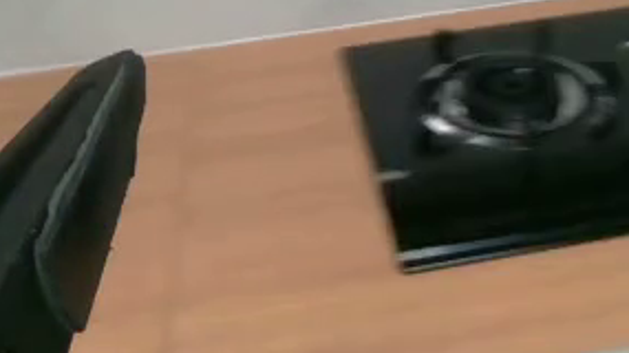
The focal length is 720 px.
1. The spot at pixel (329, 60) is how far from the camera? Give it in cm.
93.8 cm
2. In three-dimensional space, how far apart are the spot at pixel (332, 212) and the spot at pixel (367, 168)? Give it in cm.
7.6 cm
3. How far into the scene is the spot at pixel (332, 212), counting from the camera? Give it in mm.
690 mm
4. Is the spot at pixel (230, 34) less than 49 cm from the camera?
Nope
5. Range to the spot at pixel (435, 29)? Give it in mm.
972 mm
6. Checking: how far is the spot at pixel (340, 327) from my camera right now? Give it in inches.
22.9 in
